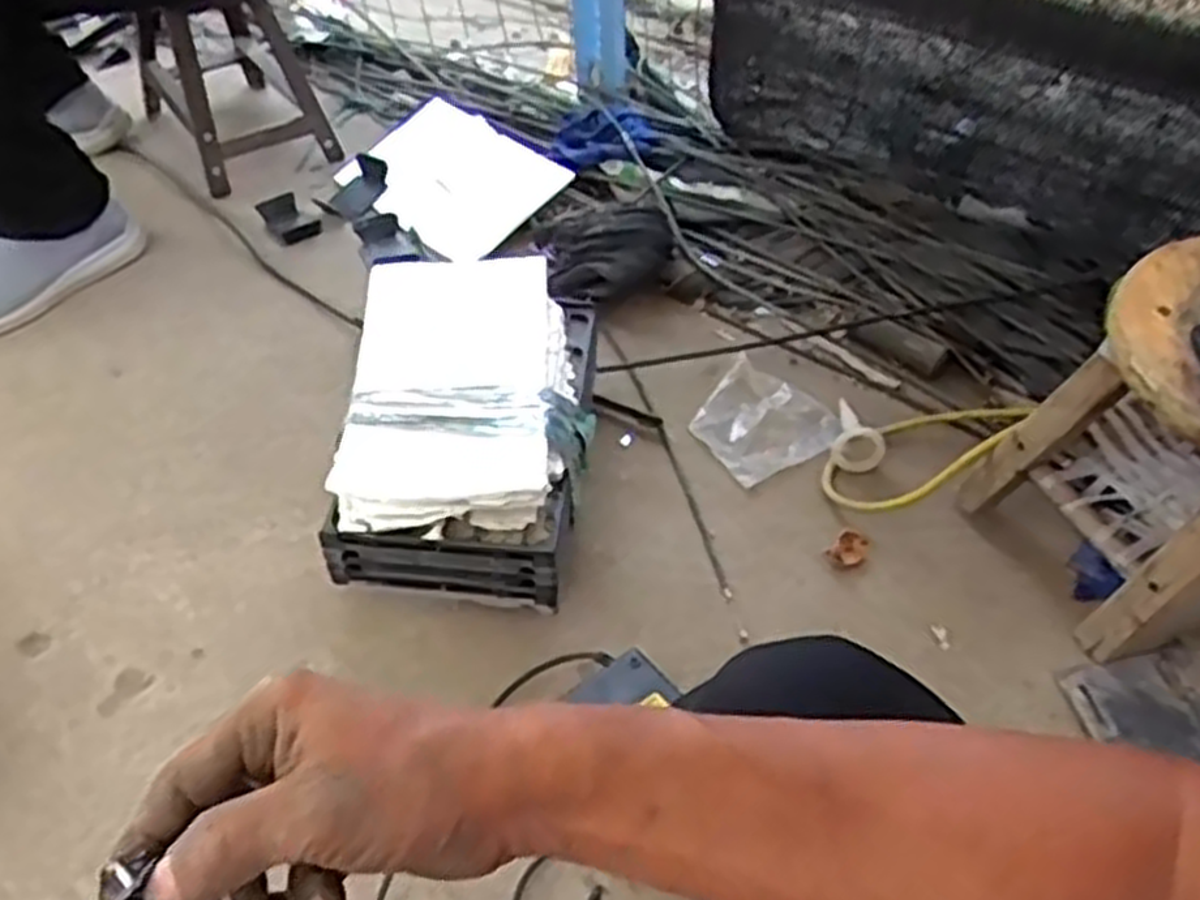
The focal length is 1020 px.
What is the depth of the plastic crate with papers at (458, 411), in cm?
90.4
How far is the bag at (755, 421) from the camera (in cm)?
100.7
